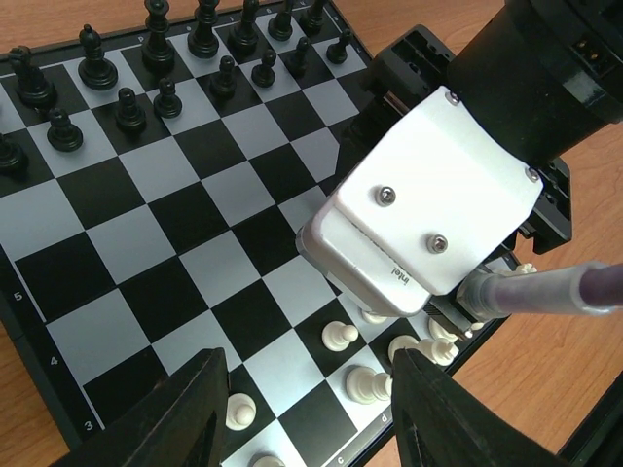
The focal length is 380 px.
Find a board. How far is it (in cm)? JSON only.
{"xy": [148, 252], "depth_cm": 19.2}
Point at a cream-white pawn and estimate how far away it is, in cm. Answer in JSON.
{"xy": [240, 406], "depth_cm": 17.6}
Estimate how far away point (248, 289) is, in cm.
20.2
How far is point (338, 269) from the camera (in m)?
0.113
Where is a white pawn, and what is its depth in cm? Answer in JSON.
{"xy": [338, 335], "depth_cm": 19.8}
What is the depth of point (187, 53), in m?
0.238
